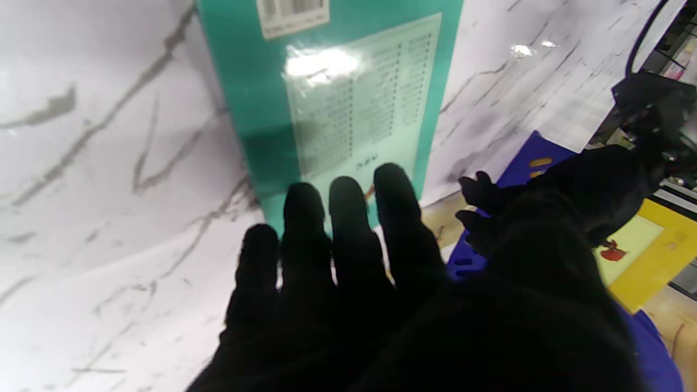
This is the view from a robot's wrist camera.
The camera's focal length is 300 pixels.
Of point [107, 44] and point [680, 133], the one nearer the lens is point [107, 44].
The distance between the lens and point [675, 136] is 25 centimetres.
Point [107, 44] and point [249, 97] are 5 centimetres apart.
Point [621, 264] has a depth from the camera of 30 centimetres.
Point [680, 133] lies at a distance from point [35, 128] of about 41 centimetres.
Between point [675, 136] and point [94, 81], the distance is 39 centimetres.
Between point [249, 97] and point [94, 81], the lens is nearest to point [94, 81].
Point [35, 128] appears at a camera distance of 9 centimetres.
